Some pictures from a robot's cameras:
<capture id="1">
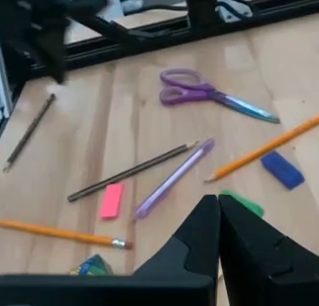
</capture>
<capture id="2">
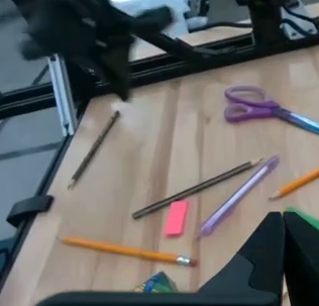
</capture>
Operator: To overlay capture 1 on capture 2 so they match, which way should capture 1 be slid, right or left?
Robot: right
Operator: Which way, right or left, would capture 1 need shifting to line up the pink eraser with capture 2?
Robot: right
